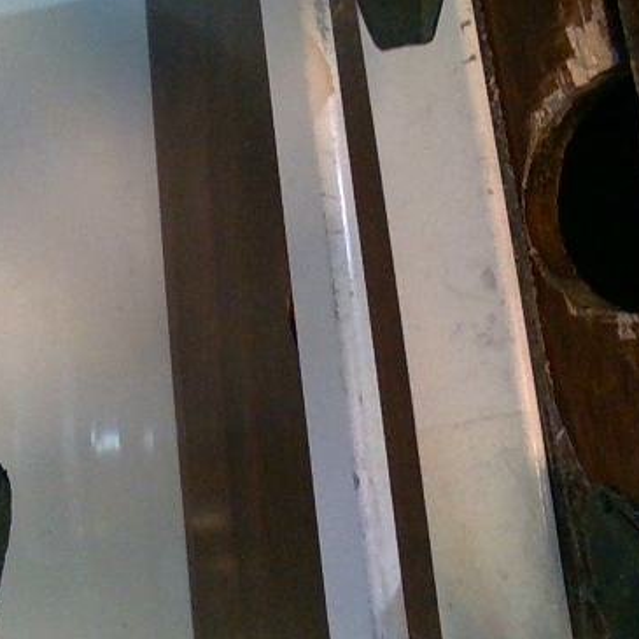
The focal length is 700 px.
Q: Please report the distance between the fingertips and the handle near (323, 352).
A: 2.8 centimeters
